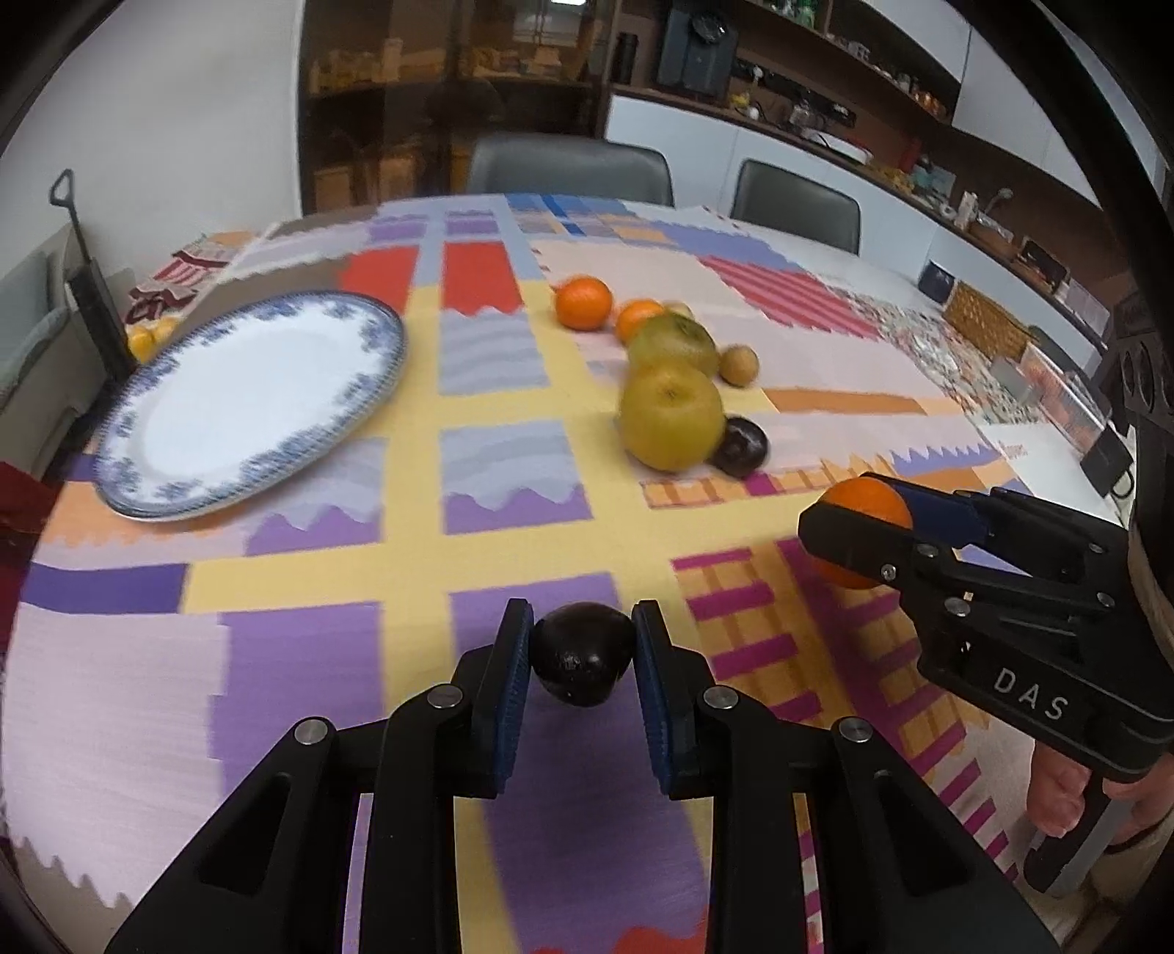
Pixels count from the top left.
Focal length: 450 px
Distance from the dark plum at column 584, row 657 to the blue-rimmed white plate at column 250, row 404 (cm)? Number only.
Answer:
22.9
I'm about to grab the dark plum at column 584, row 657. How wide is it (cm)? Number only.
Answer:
2.6
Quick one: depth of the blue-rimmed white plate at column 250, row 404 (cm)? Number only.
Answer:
20.0
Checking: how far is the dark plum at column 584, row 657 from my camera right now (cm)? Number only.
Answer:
10.5
